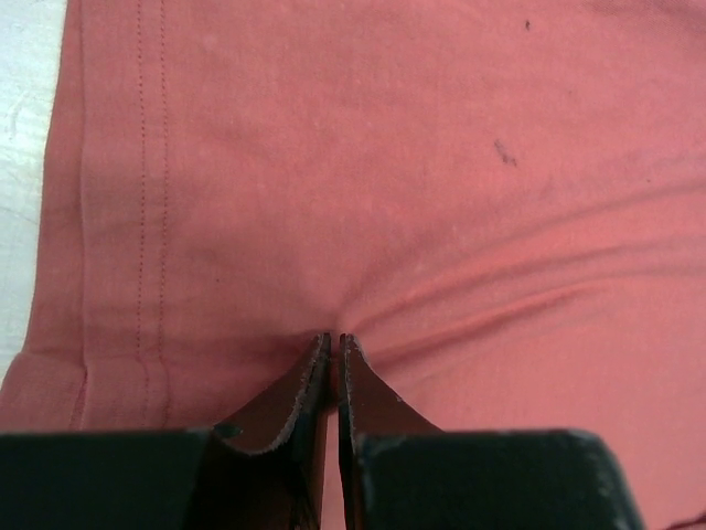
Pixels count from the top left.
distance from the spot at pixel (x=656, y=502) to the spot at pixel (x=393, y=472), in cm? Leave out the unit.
28.1
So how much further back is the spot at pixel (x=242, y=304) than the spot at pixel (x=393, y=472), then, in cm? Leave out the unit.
11.3
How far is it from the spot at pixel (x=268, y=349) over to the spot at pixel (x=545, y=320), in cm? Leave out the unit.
12.4
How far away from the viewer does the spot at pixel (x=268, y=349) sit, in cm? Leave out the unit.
15.0
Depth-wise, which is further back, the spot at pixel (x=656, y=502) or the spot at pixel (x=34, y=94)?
spot at pixel (x=656, y=502)
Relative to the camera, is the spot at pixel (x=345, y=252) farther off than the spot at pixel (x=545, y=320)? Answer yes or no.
no
